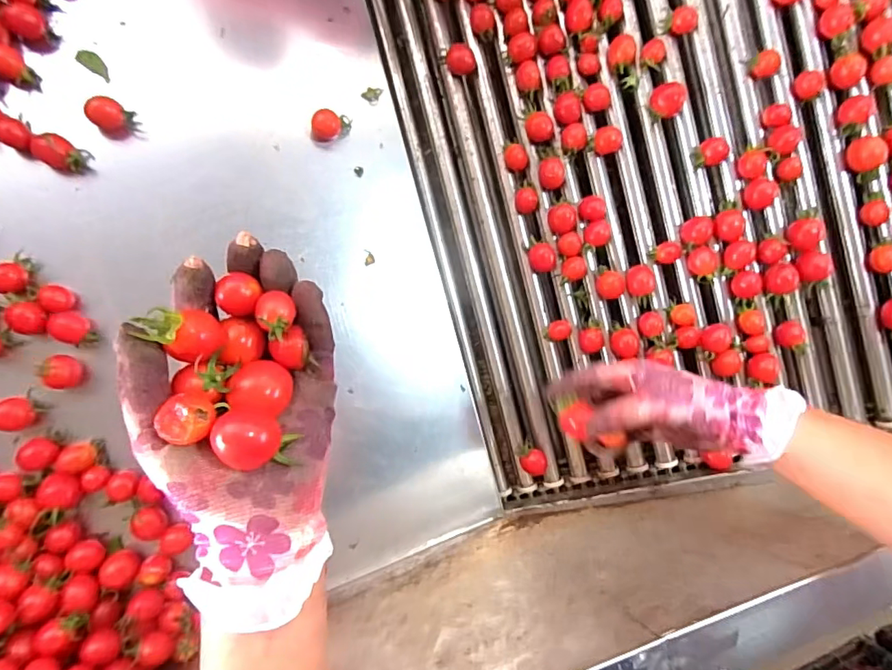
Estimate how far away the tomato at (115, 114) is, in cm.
45.7
